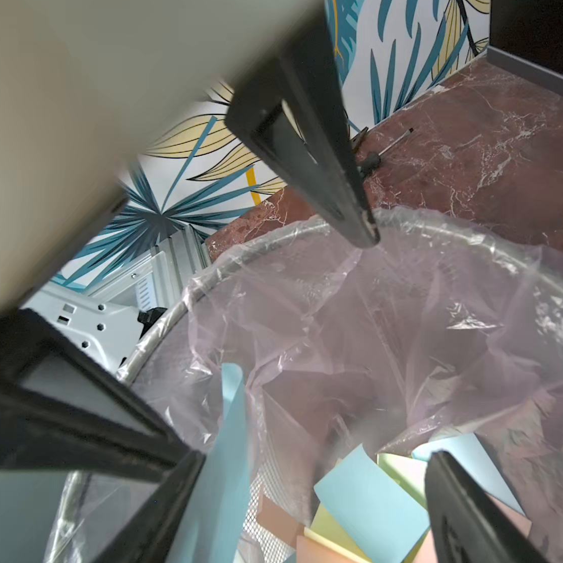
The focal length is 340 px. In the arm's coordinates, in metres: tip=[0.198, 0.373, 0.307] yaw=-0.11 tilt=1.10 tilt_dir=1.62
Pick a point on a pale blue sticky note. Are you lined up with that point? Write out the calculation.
Pale blue sticky note: pixel (375, 510)
Going straight down, the gripper lands at: (398, 505)
Gap right in the picture: about -0.016 m
Gap up in the picture: about -0.003 m
Picture right, in the arm's axes = (cos(yaw), sin(yaw)) = (cos(-0.11), sin(-0.11)) = (0.994, -0.110)
Picture up, in the arm's axes = (-sin(yaw), cos(yaw)) = (0.110, 0.994)
Move = gap right * picture right + gap up * picture up = -0.016 * (0.994, -0.110) + (-0.003) * (0.110, 0.994) = (-0.016, -0.001) m
Target = tip + move = (0.198, 0.373) + (-0.016, -0.001) = (0.182, 0.372) m
Distance to move = sqrt((-0.016)^2 + (-0.001)^2) = 0.016 m
Lined up (within 0.02 m)? 0.016 < 0.02, so yes
